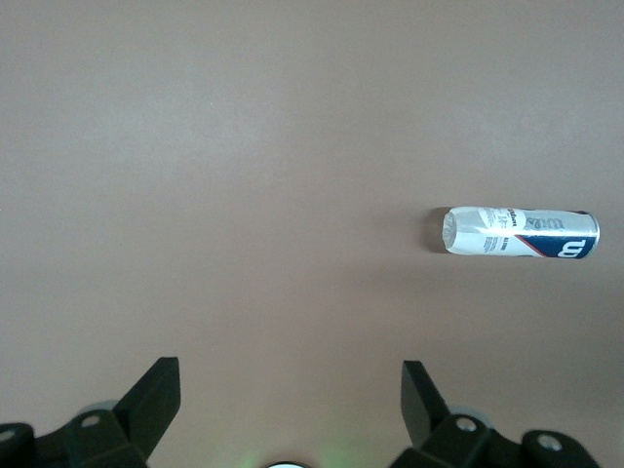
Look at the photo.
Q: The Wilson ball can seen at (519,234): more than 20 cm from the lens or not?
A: Yes
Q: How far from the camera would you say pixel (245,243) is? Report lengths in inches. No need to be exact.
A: 24 in or so.
